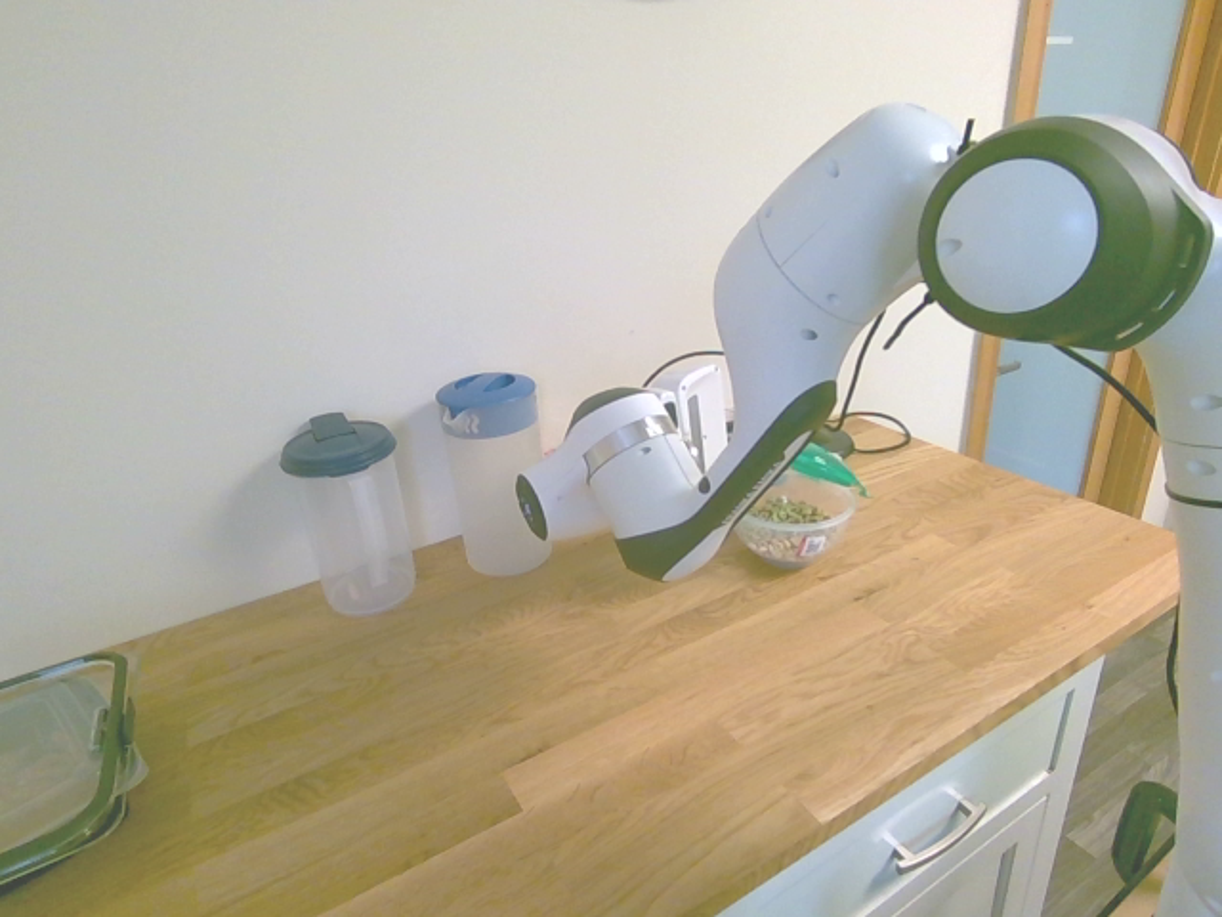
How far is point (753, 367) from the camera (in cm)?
52.4
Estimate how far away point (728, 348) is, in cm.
53.4
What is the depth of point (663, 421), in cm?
67.6
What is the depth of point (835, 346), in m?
0.511
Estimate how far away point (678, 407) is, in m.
0.795
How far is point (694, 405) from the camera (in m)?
0.822
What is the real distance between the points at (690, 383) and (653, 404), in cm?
13.4
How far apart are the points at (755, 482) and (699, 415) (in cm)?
26.1
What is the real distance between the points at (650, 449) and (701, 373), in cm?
19.1
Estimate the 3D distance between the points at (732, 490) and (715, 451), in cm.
27.1
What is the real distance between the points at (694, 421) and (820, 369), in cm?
31.1
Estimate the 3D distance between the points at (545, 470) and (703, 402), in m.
0.215
